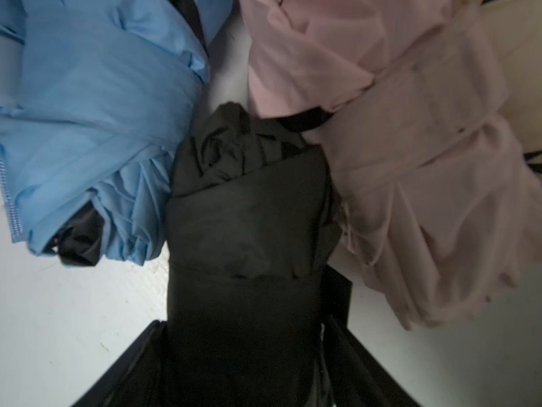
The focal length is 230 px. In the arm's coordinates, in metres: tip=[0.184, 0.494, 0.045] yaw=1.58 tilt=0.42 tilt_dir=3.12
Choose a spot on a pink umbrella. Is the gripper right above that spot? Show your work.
Pink umbrella: pixel (394, 159)
Spot straight below the gripper: (246, 331)
Offset right in the image ≈ 0.051 m
Offset up in the image ≈ 0.065 m
Image right, in the arm's axes = (cos(yaw), sin(yaw)) = (cos(1.58), sin(1.58)) = (-0.009, 1.000)
Image up, in the arm's axes = (-sin(yaw), cos(yaw)) = (-1.000, -0.009)
Move = offset right · image right + offset up · image up = 0.051 · (-0.009, 1.000) + 0.065 · (-1.000, -0.009) = (-0.065, 0.050) m
Target = tip + move = (0.184, 0.494) + (-0.065, 0.050) = (0.119, 0.544) m
Distance to move = √((-0.065)² + 0.050²) = 0.082 m
Lined up (within 0.02 m)? 0.082 ≥ 0.02, so no
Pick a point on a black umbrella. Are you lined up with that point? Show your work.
Black umbrella: pixel (246, 211)
Spot straight below the gripper: (246, 331)
Offset right in the image ≈ -0.001 m
Offset up in the image ≈ 0.049 m
Image right, in the arm's axes = (cos(yaw), sin(yaw)) = (cos(1.58), sin(1.58)) = (-0.009, 1.000)
Image up, in the arm's axes = (-sin(yaw), cos(yaw)) = (-1.000, -0.009)
Move = offset right · image right + offset up · image up = -0.001 · (-0.009, 1.000) + 0.049 · (-1.000, -0.009) = (-0.049, -0.001) m
Target = tip + move = (0.184, 0.494) + (-0.049, -0.001) = (0.135, 0.493) m
Distance to move = √((-0.049)² + (-0.001)²) = 0.049 m
Lined up (within 0.02 m)? 0.049 ≥ 0.02, so no
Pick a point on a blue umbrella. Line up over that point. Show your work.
Blue umbrella: pixel (101, 123)
Spot straight below the gripper: (246, 331)
Offset right in the image ≈ -0.047 m
Offset up in the image ≈ 0.074 m
Image right, in the arm's axes = (cos(yaw), sin(yaw)) = (cos(1.58), sin(1.58)) = (-0.009, 1.000)
Image up, in the arm's axes = (-sin(yaw), cos(yaw)) = (-1.000, -0.009)
Move = offset right · image right + offset up · image up = -0.047 · (-0.009, 1.000) + 0.074 · (-1.000, -0.009) = (-0.074, -0.048) m
Target = tip + move = (0.184, 0.494) + (-0.074, -0.048) = (0.110, 0.446) m
Distance to move = √((-0.074)² + (-0.048)²) = 0.088 m
Lined up before the move (within 0.02 m)? 0.088 ≥ 0.02, so no
